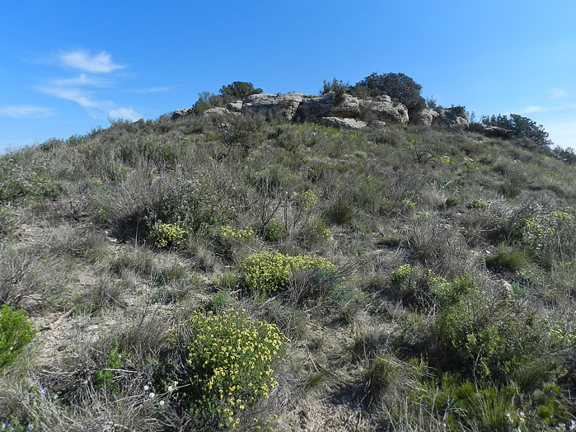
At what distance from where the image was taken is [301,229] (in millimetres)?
5081

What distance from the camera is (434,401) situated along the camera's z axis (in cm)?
216

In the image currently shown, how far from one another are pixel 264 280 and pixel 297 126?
1393 centimetres

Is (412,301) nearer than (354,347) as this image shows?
No

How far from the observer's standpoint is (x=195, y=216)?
15.9ft

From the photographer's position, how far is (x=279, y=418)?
2.20 m

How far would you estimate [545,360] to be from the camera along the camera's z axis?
7.84 ft

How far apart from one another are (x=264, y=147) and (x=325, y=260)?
26.5 feet

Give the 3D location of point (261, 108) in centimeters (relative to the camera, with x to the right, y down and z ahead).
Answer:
(-164, -688, 1928)

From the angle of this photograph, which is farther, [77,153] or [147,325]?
[77,153]

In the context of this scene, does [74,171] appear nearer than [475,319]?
No

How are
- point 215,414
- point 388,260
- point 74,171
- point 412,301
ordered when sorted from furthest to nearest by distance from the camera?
point 74,171 > point 388,260 > point 412,301 > point 215,414

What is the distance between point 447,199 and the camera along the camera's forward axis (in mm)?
7418

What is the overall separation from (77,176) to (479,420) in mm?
7777

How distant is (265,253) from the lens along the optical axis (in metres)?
3.97

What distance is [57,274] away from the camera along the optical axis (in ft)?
10.7

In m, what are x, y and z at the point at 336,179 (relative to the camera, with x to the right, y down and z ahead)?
(1.28, -0.96, 7.80)

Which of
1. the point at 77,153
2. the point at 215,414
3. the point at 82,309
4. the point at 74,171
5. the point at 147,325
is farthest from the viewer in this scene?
the point at 77,153

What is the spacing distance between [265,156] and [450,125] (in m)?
18.9

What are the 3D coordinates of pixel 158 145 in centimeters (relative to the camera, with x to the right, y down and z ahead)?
(-362, -198, 860)

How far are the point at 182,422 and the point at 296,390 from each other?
88 centimetres

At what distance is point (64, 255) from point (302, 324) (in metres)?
2.98

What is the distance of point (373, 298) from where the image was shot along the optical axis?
365cm
